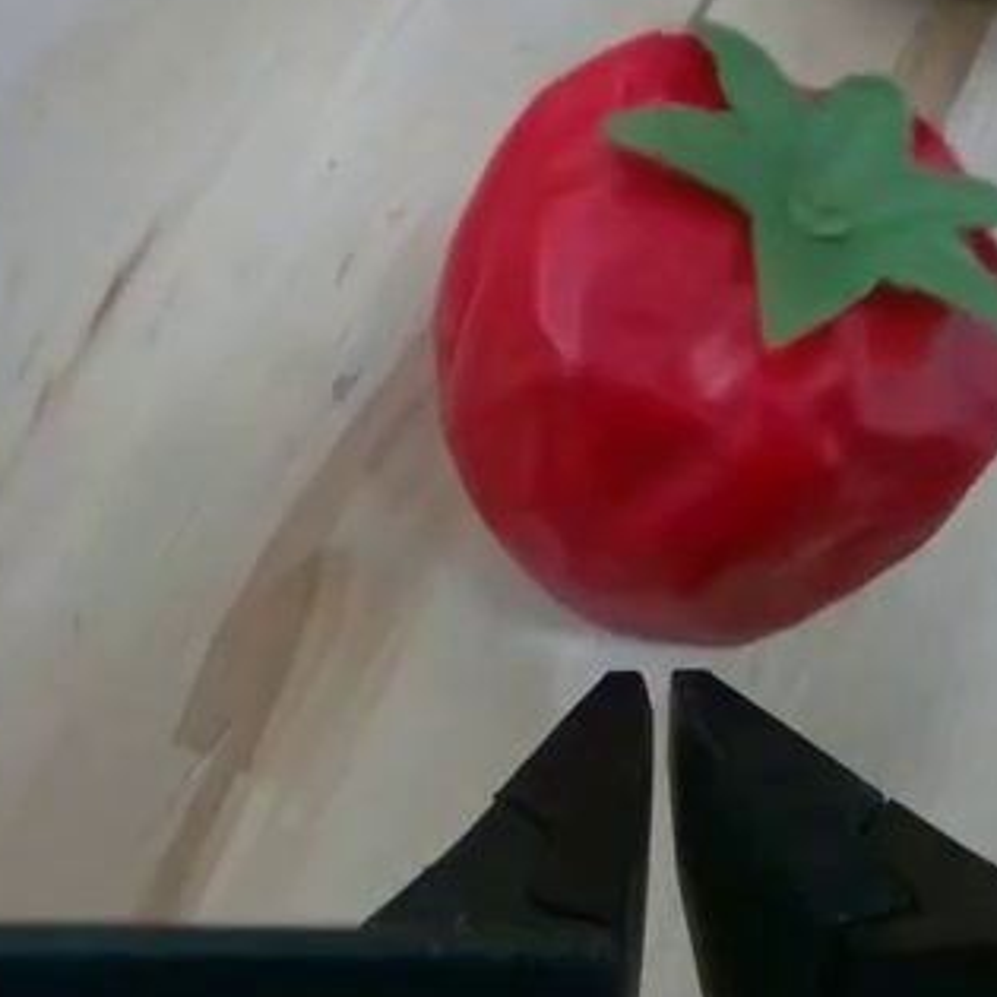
Does the red tomato measure less than 3 centimetres from side to side? True or false?

false

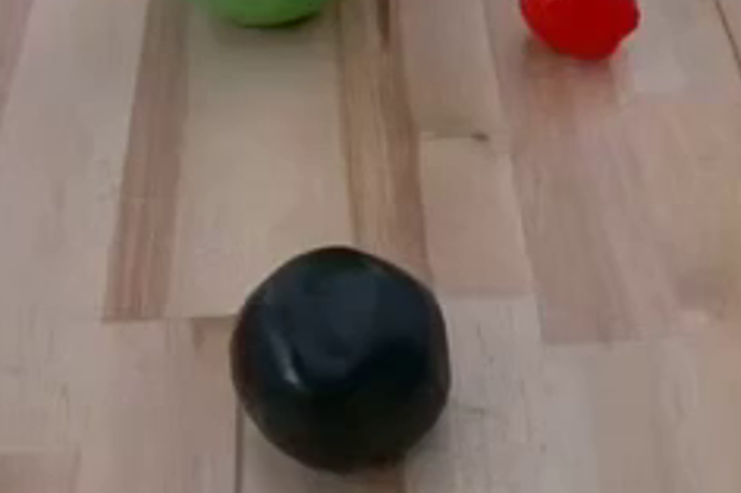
Does the dark round fruit measure less than 7 centimetres from side to side? True or false?

true

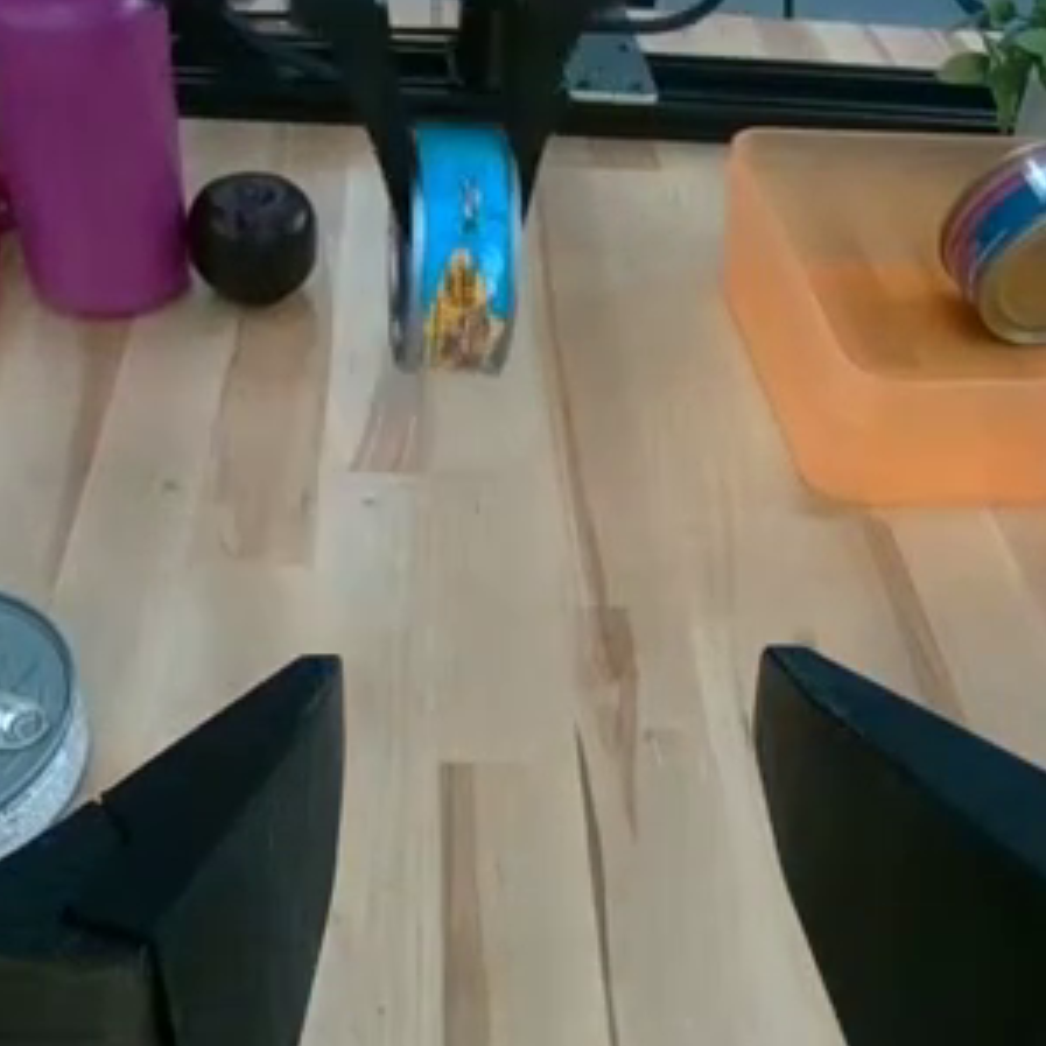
Does the blue can measure less than 2 centimetres from side to side? True or false?

false

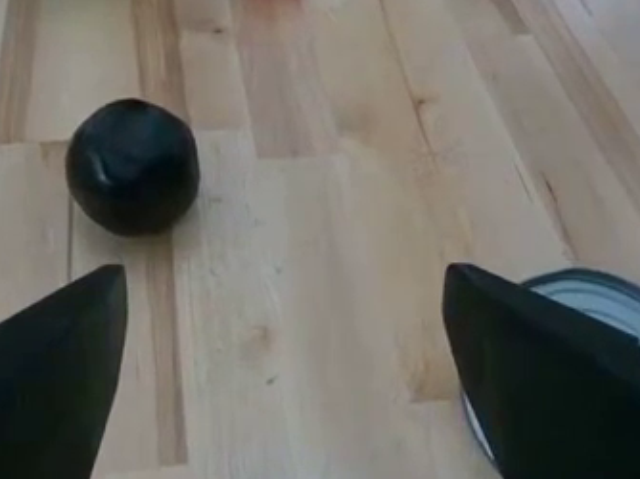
Does the black round fruit measure less than 9.4 centimetres from side to side? True or false?

true

